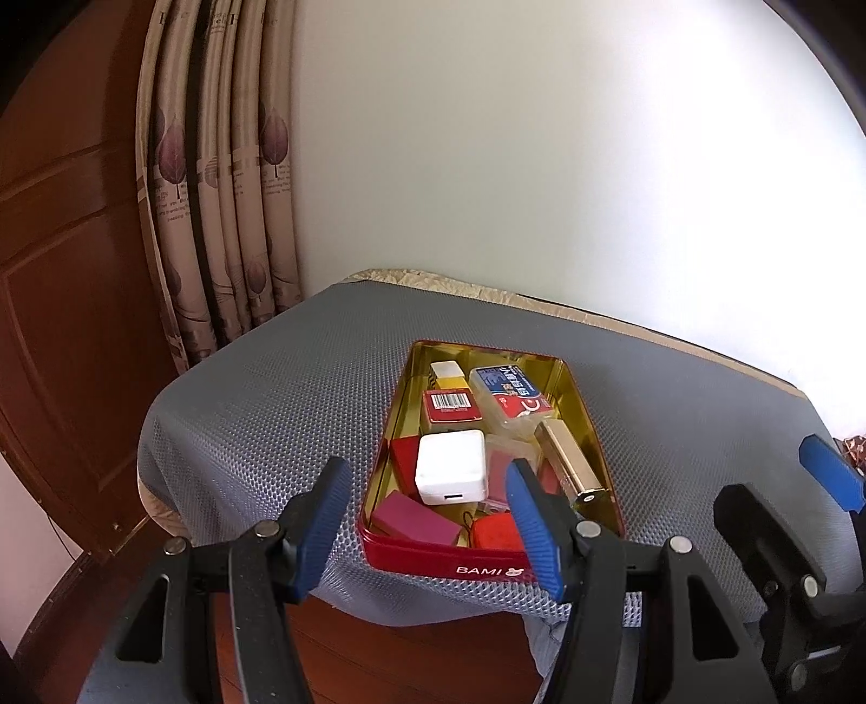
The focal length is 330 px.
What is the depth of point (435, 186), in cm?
62.0
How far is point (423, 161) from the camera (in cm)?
59.7
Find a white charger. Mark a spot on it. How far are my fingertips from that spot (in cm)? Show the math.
Where the fingertips would meet: at (427, 459), depth ~ 13.1 cm
White charger: at (452, 463), depth ~ 22.7 cm
Ahead = object depth - fingertip depth = 22.7 - 13.1 = 9.6 cm
Right of the fingertips ~ 1.7 cm
Down from the fingertips ~ 2.8 cm
Distance = sqrt(ahead**2 + right**2 + down**2) = sqrt(9.6**2 + 1.7**2 + 2.8**2) = 10.1 cm
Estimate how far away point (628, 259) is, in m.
0.55
